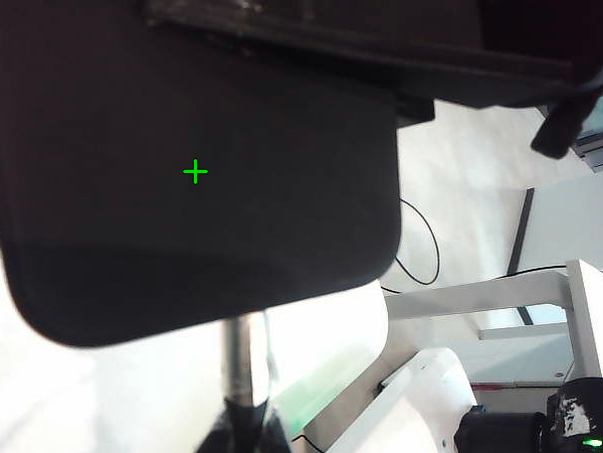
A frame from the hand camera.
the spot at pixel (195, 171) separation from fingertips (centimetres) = 5
